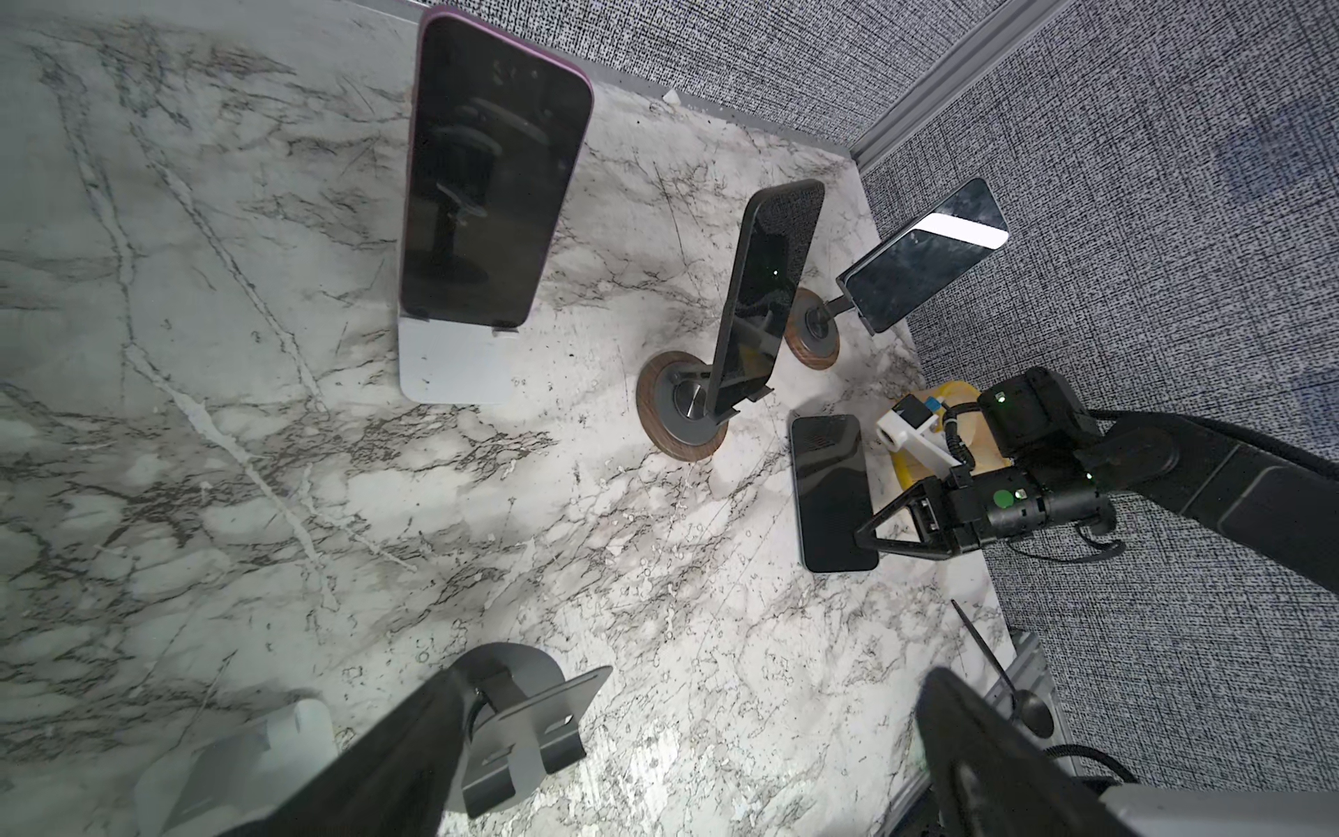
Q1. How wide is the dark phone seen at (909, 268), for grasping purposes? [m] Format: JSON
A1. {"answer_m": 0.068}

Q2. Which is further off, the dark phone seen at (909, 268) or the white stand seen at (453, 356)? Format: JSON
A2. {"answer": "dark phone"}

